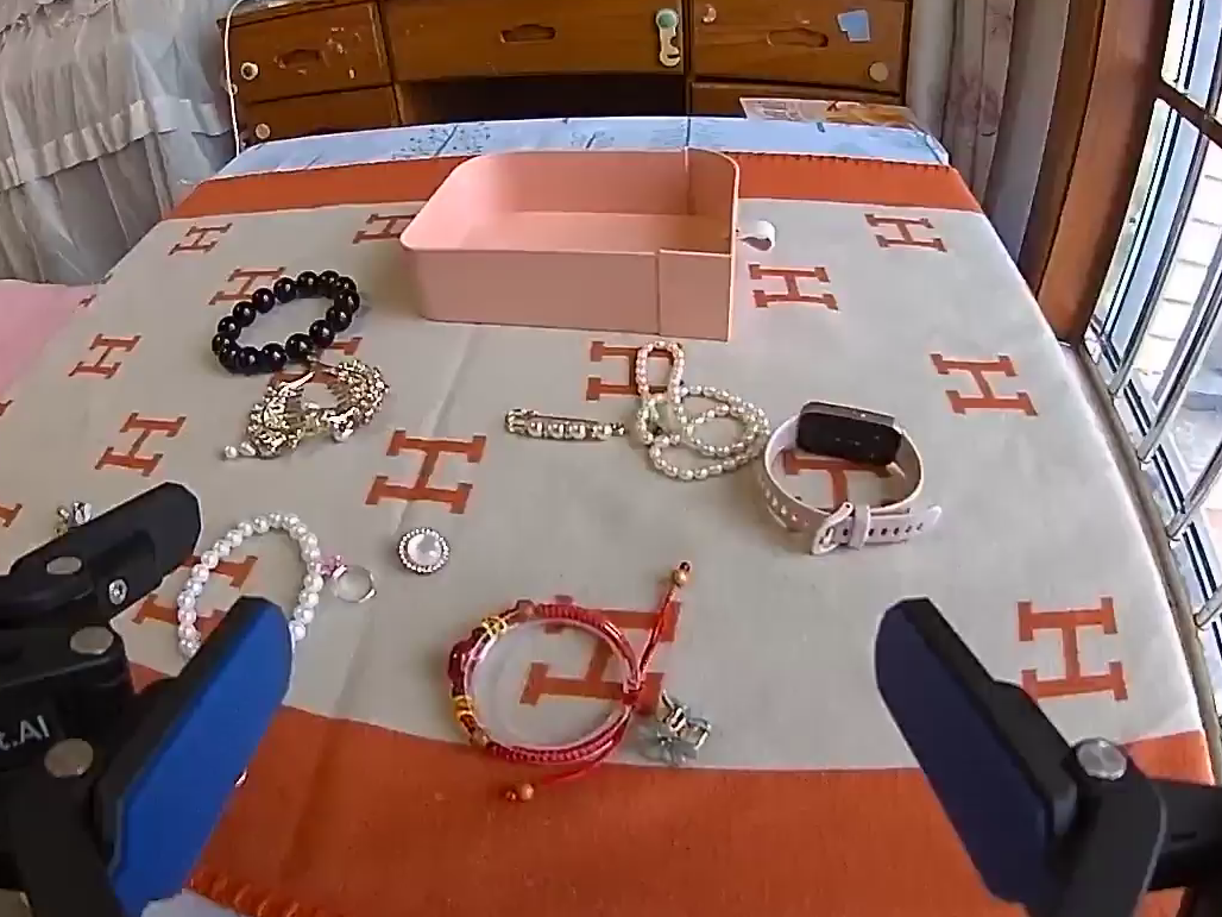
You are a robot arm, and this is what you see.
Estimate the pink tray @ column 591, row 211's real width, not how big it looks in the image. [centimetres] 19.1 cm
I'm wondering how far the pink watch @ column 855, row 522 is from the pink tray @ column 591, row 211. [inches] 11.4 in
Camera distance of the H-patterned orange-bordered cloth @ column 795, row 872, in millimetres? 174 mm
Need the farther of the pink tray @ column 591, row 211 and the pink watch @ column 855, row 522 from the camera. the pink tray
